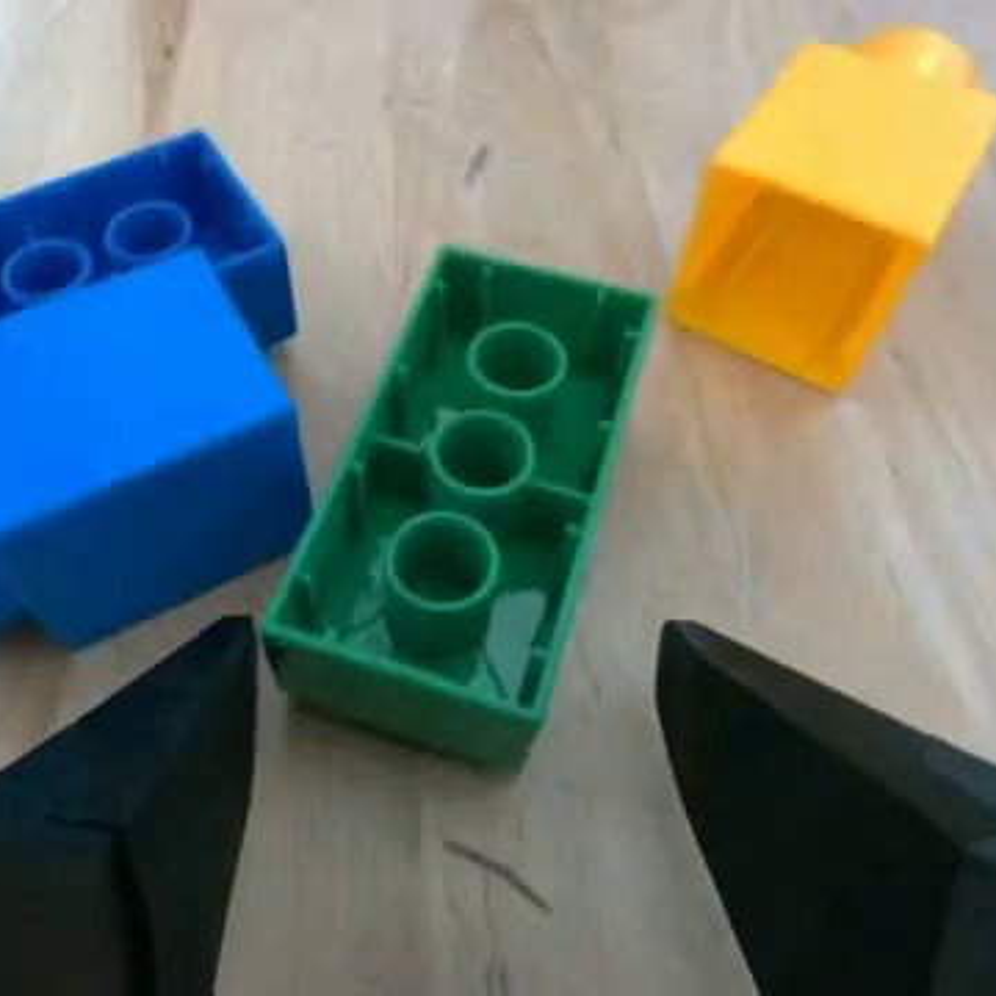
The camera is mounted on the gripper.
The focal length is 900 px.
Which side of the image centre has room free of the yellow plastic brick at (839, 170), left or right?
left

If this photo were flipped left-to-right, would the long green plastic brick at (435, 466) appear to the left or right of the yellow plastic brick at (839, 170)?
right

